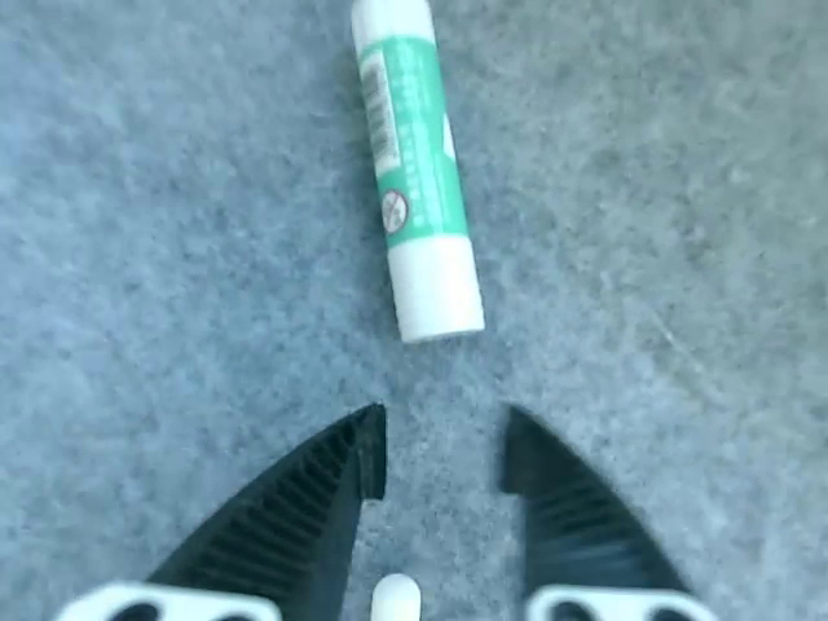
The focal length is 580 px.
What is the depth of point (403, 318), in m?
0.13
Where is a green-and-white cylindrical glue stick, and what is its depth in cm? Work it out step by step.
Location: (414, 170)
Edges: (375, 173), (455, 159)
Size in pixels = √((455 - 375)² + (173 - 159)²) = 81 px
Real size ≈ 1.9 cm
Distance from the camera = focal length · real size / size in pixels = 580 · 1.9 / 81 = 13.6 cm
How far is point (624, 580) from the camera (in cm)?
8.0
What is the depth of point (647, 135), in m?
0.15
